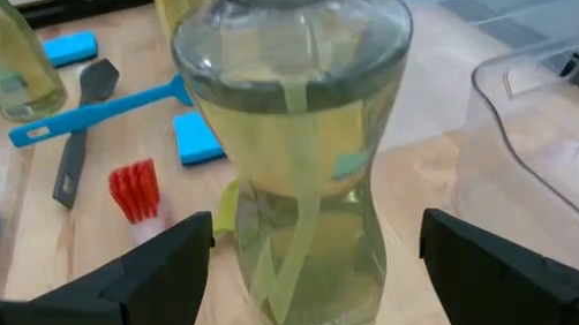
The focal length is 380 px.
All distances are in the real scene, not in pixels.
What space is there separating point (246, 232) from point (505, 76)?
8.18 inches

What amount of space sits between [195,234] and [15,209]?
1.044 ft

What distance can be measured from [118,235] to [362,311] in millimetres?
206

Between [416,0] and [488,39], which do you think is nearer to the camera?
[416,0]

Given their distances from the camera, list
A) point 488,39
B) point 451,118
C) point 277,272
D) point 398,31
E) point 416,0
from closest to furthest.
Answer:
point 398,31 < point 277,272 < point 416,0 < point 488,39 < point 451,118

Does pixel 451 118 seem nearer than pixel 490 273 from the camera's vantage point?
No

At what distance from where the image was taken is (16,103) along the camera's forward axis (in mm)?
387

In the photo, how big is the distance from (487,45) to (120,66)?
0.423 meters

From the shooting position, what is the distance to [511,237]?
0.874 feet

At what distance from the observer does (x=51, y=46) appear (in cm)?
49.7

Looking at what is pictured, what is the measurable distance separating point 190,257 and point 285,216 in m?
0.046

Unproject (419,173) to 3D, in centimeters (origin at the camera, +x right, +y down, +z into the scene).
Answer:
(10.9, 0.9, 31.5)

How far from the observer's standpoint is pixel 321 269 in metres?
0.146

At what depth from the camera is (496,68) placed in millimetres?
240

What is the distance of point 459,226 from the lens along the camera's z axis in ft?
0.304

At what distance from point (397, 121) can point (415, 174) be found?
0.154 ft

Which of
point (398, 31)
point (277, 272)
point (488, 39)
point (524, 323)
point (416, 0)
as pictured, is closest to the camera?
point (524, 323)

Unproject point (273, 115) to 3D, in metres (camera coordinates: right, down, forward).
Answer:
(-0.004, -0.011, 0.085)

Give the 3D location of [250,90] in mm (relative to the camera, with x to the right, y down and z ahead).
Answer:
(-9, -16, 83)

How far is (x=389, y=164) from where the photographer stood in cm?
32.4

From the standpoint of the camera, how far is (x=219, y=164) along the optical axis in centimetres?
33.8

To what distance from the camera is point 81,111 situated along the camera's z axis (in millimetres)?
350

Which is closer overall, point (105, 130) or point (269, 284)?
point (269, 284)
